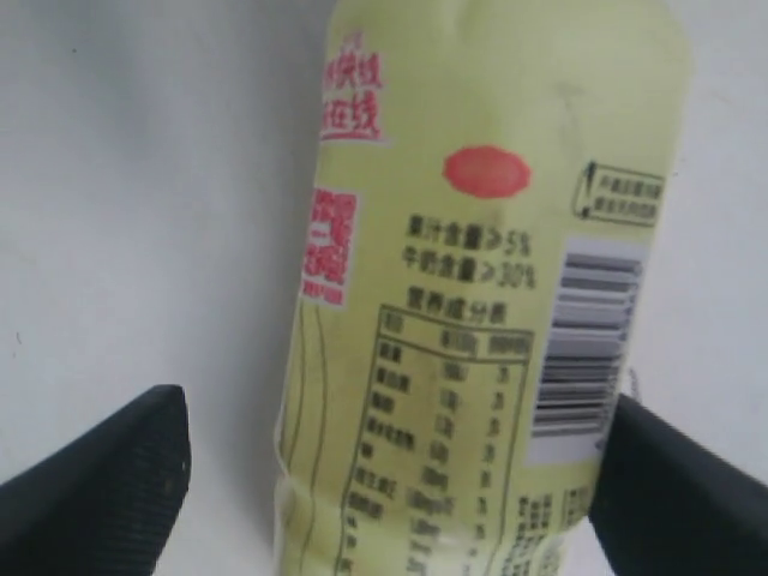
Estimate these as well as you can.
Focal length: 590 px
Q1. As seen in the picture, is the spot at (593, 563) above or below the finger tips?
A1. below

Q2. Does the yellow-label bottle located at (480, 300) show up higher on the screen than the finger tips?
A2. yes

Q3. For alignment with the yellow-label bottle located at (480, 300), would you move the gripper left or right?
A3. right

